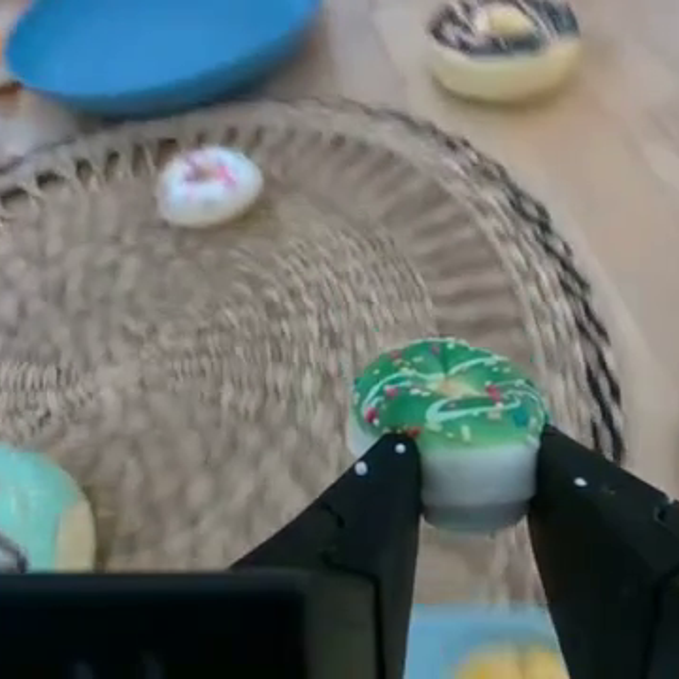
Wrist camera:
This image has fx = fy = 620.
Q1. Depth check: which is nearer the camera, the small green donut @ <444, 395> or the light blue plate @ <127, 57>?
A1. small green donut

